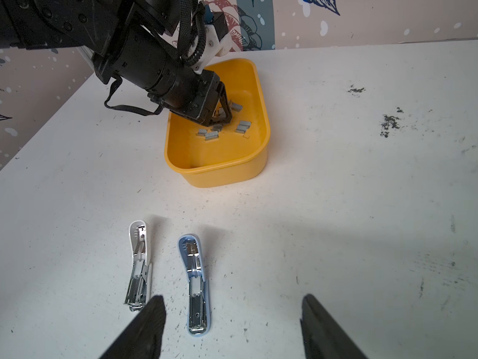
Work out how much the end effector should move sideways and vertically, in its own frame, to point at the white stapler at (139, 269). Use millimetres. Left by 126 mm, down by 140 mm
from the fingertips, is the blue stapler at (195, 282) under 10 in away Yep
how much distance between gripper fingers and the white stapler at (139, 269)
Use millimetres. 239 mm
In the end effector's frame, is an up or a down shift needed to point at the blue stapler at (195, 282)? Down
